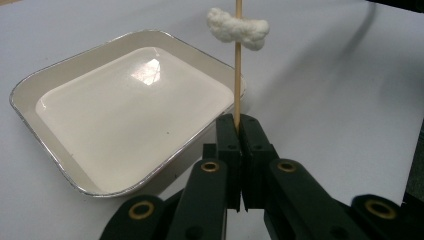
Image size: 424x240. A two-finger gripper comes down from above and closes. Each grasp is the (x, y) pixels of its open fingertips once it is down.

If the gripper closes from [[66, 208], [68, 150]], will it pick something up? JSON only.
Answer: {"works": false, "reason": "finger_hits_object"}

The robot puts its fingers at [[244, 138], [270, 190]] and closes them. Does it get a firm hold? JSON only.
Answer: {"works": false, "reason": "misses"}

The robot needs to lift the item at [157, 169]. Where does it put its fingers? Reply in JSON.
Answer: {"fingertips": [[121, 170], [126, 238]]}

